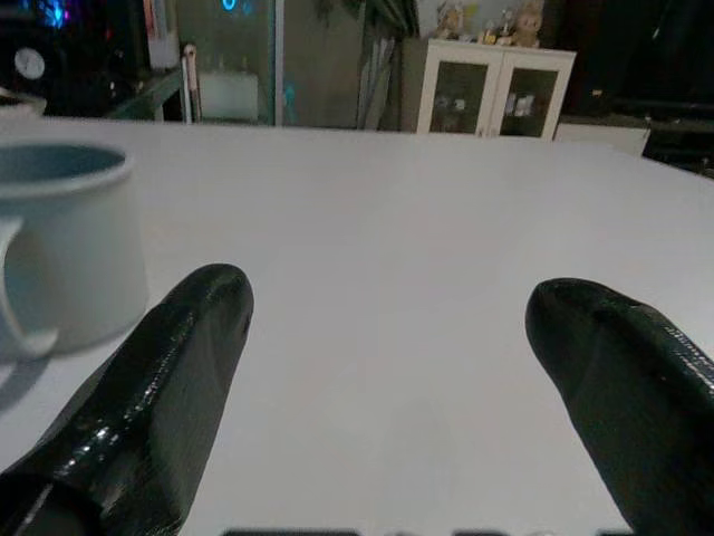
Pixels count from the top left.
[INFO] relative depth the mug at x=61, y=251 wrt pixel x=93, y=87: -0.737 metres.
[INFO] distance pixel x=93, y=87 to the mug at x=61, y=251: 0.923 metres.
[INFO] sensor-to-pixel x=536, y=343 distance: 0.104 metres.
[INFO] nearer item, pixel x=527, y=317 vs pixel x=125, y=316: Pixel x=527, y=317.
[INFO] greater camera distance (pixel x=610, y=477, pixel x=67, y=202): Pixel x=67, y=202.
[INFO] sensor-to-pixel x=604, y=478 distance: 0.081 metres.
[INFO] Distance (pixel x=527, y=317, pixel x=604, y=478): 0.037 metres.
